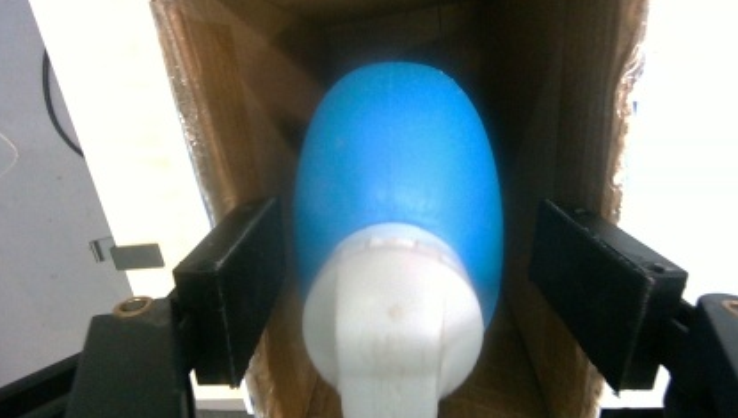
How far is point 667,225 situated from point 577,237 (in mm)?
228

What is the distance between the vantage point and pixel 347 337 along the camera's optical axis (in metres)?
0.05

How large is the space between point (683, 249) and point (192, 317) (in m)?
0.30

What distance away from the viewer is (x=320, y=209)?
78 mm

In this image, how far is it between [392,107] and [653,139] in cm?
22.9

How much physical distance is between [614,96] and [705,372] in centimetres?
5.4

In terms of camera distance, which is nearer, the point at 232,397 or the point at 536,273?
the point at 536,273

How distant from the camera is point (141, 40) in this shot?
0.26 meters

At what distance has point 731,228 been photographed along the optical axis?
244mm

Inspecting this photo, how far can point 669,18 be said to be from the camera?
0.21m

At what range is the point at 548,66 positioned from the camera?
0.12 metres

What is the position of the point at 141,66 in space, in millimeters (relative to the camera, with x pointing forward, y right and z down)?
(265, -157, -98)

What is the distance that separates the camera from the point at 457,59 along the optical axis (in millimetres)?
230

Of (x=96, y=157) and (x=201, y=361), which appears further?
(x=96, y=157)

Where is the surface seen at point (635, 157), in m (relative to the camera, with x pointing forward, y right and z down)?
(0.237, 0.166, -0.032)

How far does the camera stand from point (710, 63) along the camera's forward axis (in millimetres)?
218

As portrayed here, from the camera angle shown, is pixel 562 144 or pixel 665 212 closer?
pixel 562 144
